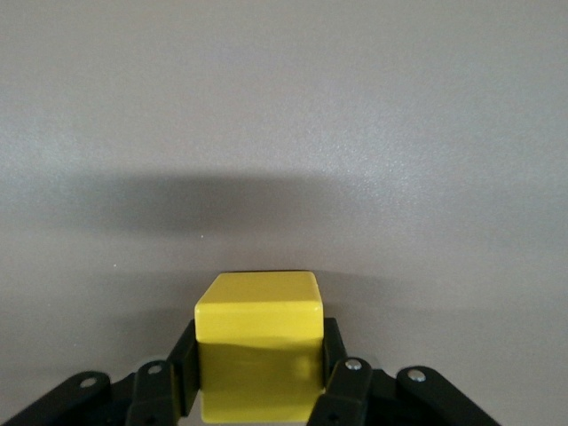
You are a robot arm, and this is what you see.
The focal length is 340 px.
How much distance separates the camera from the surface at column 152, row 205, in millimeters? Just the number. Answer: 187
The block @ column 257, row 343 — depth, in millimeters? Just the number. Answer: 138
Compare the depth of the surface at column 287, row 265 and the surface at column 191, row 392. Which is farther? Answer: surface at column 287, row 265
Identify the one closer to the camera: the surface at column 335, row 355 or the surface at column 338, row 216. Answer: surface at column 335, row 355
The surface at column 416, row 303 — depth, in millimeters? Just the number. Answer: 188
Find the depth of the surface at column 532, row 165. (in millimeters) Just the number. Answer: 184
